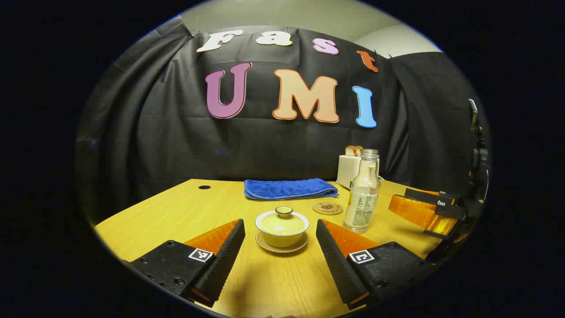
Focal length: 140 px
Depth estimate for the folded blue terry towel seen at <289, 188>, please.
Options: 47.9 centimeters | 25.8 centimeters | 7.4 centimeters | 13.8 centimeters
47.9 centimeters
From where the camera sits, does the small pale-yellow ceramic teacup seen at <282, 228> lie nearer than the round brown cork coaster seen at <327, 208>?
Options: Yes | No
Yes
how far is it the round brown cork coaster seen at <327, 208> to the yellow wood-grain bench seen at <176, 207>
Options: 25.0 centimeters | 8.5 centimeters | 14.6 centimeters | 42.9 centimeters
42.9 centimeters
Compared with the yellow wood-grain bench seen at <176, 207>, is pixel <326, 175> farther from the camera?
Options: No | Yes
Yes
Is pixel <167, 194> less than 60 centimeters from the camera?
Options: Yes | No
Yes
